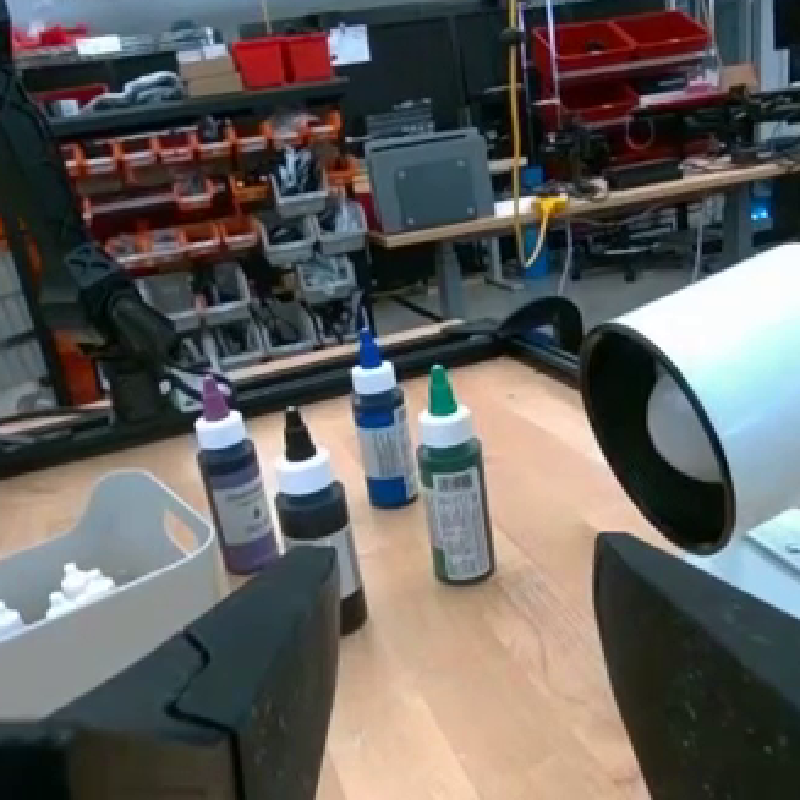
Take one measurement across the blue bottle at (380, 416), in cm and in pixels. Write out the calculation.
Real span: about 11.8 cm
Edges: (364, 328), (397, 504)
Span in pixels = sqrt((397 - 364)^2 + (504 - 328)^2) = 179 px
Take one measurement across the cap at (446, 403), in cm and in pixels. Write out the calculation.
Real span: about 3.8 cm
Edges: (446, 373), (446, 446)
Span in pixels = 446 - 373 = 73 px
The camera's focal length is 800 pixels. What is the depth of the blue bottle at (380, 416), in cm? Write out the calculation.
Distance from the camera = focal length * real span / span in pixels = 800 * 11.8 / 179 = 52.7 cm
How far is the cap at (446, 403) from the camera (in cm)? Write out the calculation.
Distance from the camera = focal length * real span / span in pixels = 800 * 3.8 / 73 = 41.6 cm
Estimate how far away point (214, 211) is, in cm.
218.4
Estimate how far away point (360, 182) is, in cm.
218.2
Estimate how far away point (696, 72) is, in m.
3.253
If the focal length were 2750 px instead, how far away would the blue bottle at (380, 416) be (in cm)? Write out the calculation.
Distance from the camera = focal length * real span / span in pixels = 2750 * 11.8 / 179 = 181.3 cm
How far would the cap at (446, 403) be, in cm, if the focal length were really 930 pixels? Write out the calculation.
Distance from the camera = focal length * real span / span in pixels = 930 * 3.8 / 73 = 48.4 cm
